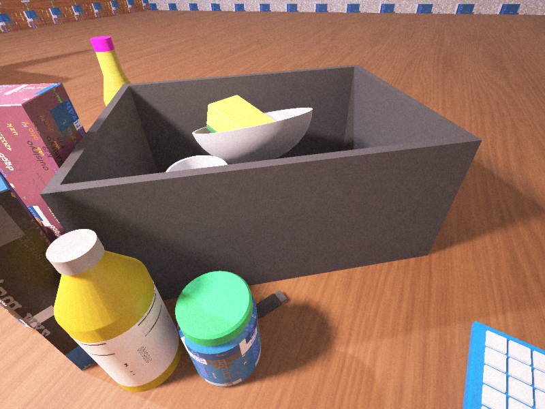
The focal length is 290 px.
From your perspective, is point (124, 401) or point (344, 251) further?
point (344, 251)

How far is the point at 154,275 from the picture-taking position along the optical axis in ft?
1.037

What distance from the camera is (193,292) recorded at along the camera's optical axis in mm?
243

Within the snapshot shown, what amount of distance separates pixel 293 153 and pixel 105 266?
0.441 meters

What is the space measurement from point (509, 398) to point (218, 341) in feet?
0.828

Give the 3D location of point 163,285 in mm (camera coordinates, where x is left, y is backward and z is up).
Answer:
(125, -329, -93)

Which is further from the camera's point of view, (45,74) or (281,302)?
(45,74)

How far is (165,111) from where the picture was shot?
0.489 m

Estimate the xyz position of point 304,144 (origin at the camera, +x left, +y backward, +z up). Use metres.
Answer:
(-0.065, -0.576, 0.122)

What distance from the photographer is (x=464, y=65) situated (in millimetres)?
1087

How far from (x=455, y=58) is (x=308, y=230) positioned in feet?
4.215

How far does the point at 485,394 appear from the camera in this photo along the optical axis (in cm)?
24.5

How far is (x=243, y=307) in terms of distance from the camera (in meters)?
0.230

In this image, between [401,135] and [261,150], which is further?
[401,135]

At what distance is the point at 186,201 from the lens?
10.31 inches

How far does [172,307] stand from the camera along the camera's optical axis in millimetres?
338

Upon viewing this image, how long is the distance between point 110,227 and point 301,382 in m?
0.232
